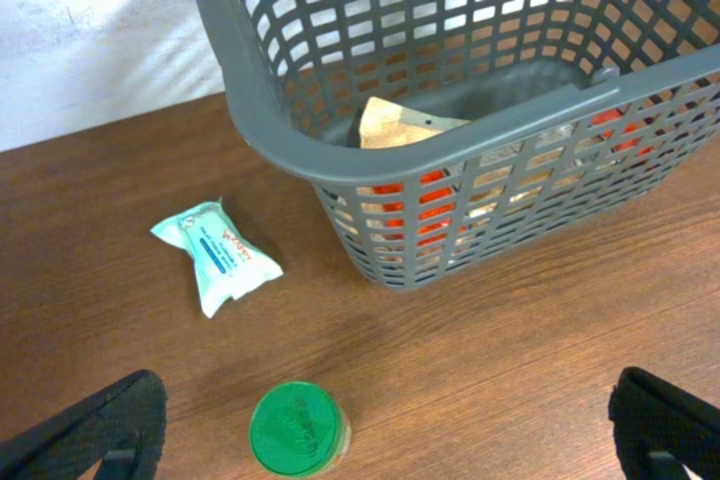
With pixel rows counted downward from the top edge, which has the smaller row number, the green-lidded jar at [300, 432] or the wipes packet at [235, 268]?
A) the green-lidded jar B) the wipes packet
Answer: B)
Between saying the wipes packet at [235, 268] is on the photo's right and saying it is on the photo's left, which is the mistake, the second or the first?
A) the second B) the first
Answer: B)
